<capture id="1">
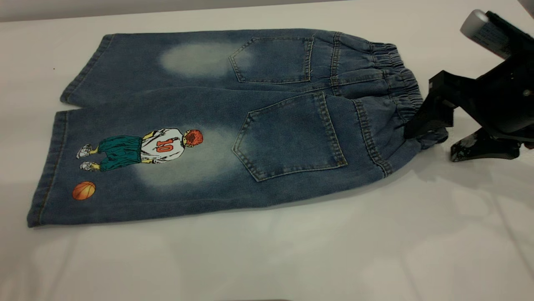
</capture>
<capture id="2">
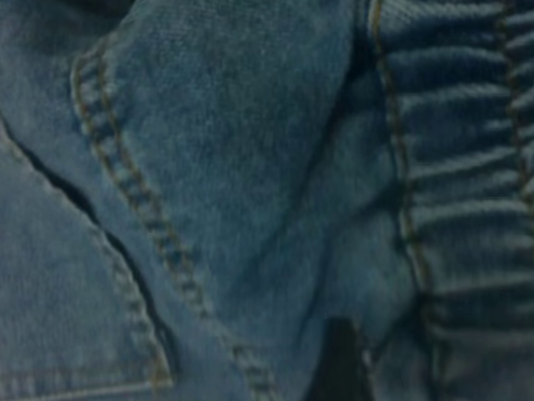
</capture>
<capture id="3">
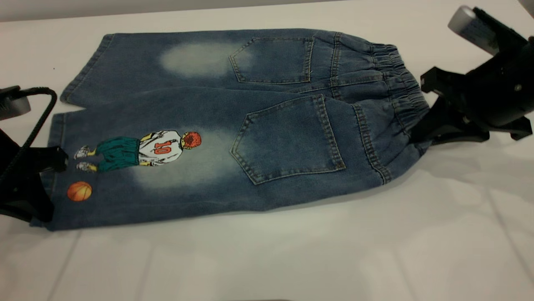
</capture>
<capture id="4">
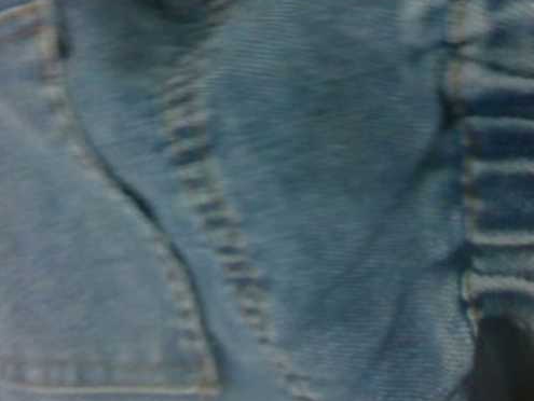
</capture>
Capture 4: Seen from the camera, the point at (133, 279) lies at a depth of 190 millimetres.
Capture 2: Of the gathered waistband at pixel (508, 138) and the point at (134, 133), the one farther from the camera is the point at (134, 133).
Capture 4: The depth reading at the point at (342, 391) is 140 millimetres.
